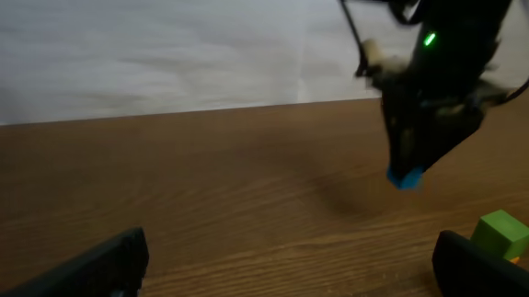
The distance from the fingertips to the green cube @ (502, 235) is 22.5 centimetres.
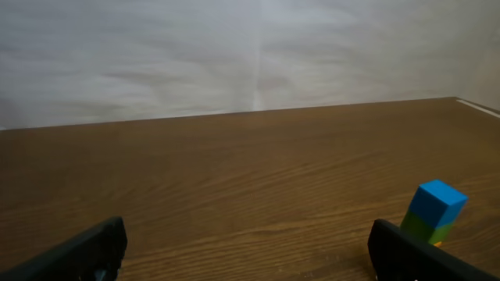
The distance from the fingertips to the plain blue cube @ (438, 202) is 20.7 centimetres.
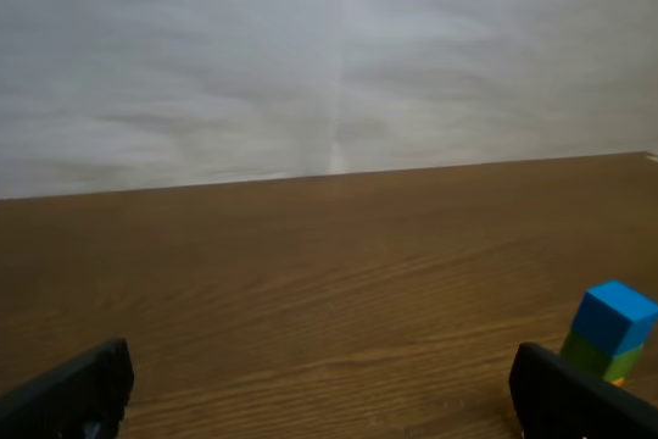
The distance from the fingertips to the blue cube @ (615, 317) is 20.7 centimetres.
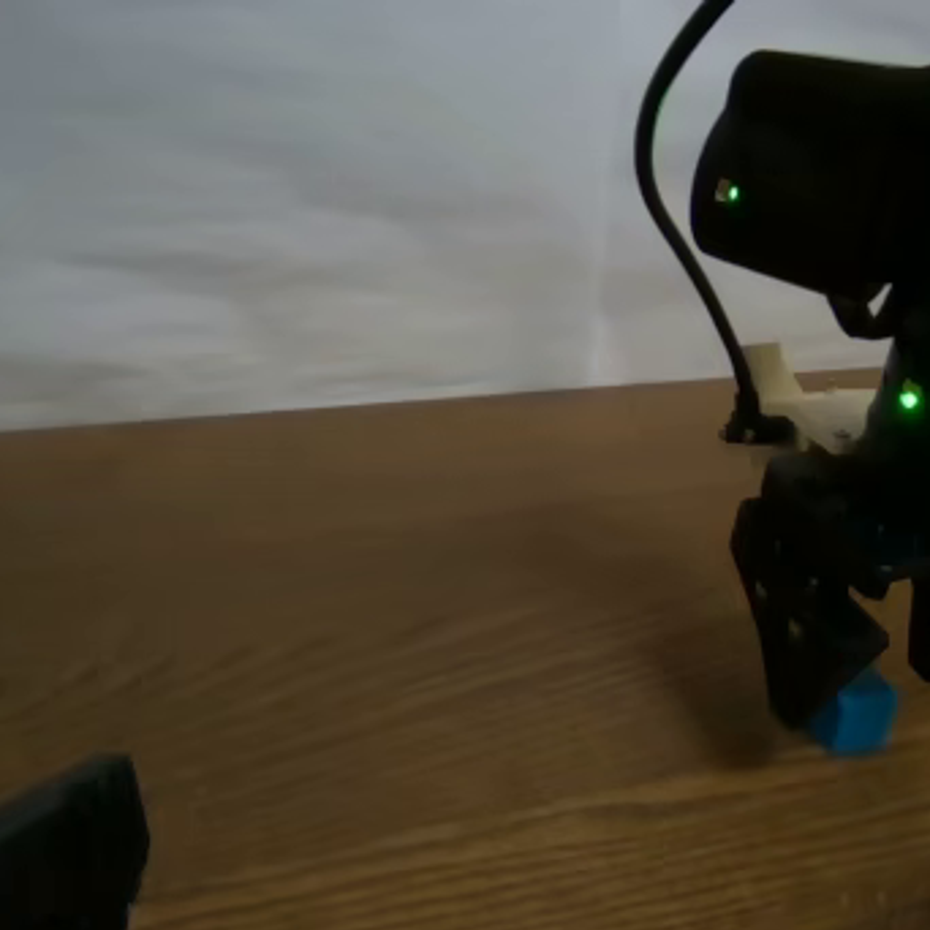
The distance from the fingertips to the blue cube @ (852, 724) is 29.0 centimetres.
